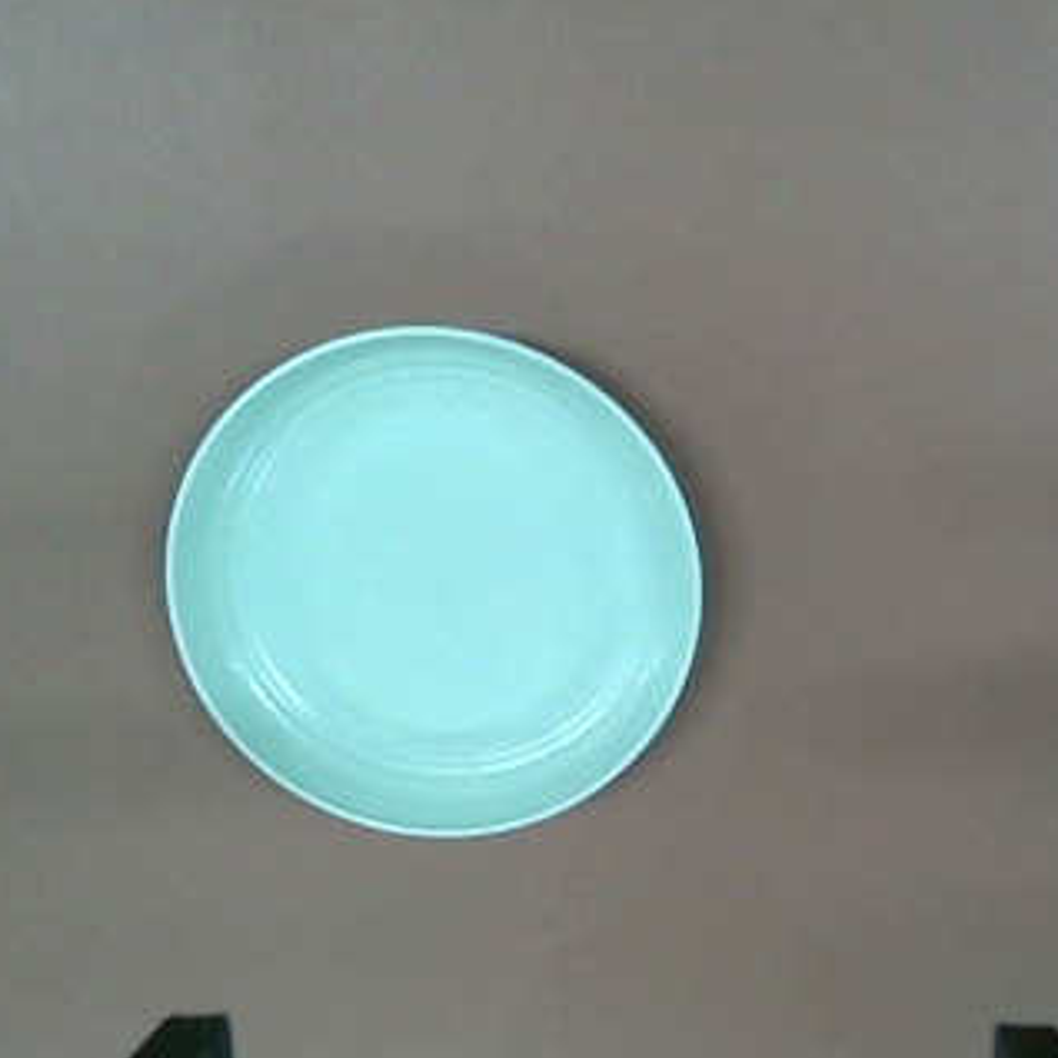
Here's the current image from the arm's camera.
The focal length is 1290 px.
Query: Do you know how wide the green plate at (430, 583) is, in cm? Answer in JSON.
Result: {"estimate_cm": 19.9}
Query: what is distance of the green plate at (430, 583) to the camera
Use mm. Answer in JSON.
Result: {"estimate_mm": 502}
